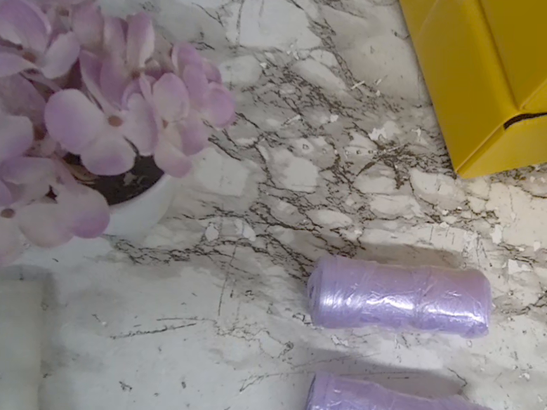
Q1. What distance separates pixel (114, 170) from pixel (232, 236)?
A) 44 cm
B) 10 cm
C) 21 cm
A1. B)

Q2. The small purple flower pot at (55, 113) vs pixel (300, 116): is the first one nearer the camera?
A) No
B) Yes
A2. B)

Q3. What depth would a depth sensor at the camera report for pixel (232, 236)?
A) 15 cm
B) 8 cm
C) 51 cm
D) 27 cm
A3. D)

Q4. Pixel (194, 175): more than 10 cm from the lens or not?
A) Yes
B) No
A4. A)

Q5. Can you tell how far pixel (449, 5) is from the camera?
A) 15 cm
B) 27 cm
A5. B)

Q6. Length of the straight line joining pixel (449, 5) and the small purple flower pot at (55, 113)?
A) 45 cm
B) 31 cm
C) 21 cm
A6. C)

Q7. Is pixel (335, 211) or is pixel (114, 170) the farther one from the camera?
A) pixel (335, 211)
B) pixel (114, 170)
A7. A)

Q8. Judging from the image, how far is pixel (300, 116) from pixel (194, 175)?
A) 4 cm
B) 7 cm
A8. B)

